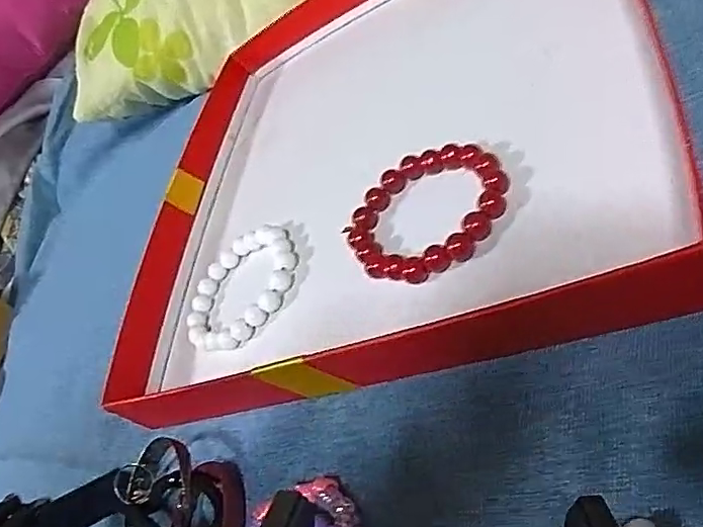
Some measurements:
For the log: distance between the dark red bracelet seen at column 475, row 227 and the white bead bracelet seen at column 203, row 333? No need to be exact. 15 cm.
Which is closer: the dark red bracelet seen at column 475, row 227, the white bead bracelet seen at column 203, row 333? The dark red bracelet.
